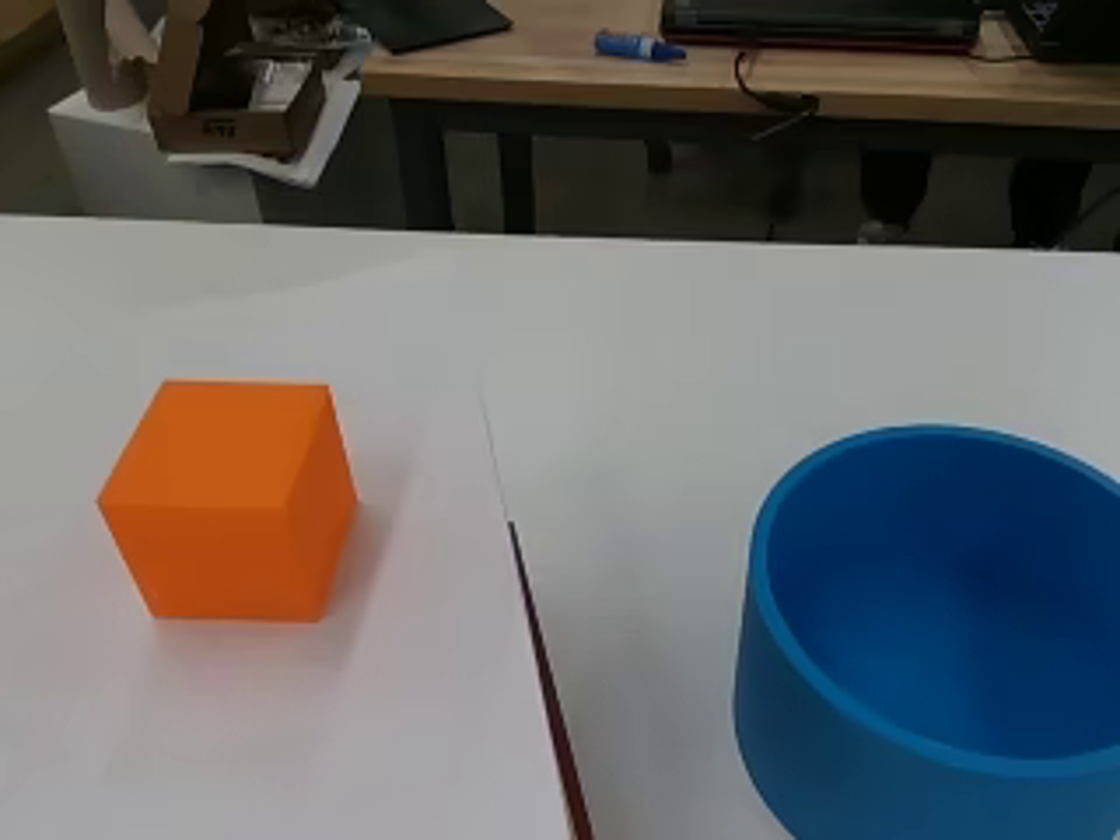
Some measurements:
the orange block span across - 75 mm
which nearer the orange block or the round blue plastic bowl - the orange block
